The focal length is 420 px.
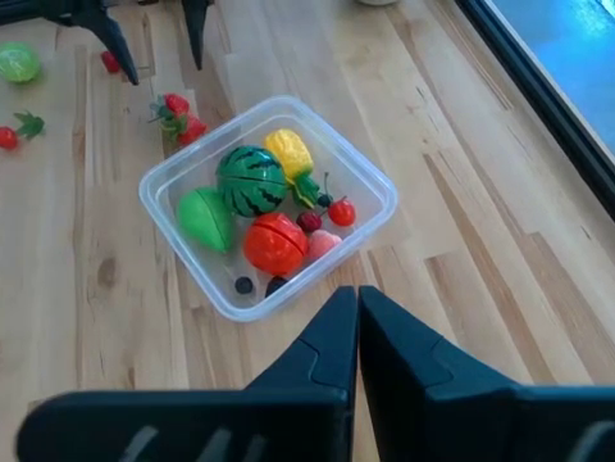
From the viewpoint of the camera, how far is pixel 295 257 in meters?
0.353

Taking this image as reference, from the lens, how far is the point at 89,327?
0.373 meters

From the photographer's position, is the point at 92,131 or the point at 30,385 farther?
the point at 92,131

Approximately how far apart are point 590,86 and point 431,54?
53.11 inches

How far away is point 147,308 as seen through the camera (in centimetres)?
37.7

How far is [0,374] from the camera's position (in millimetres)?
359

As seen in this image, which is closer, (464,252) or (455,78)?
(464,252)

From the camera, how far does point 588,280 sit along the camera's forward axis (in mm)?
360

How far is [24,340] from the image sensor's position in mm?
371

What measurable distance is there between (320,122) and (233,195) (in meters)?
0.133

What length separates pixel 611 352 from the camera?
331 mm

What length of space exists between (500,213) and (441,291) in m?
0.102

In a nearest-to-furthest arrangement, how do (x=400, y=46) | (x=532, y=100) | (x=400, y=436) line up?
1. (x=400, y=436)
2. (x=532, y=100)
3. (x=400, y=46)

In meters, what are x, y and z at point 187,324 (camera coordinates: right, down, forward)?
(-0.104, 0.081, 0.368)

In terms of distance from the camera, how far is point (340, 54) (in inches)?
20.17

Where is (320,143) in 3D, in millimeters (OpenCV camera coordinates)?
(15, -94, 450)

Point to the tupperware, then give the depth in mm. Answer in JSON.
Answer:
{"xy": [268, 207], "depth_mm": 370}

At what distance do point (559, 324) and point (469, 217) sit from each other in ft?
0.391
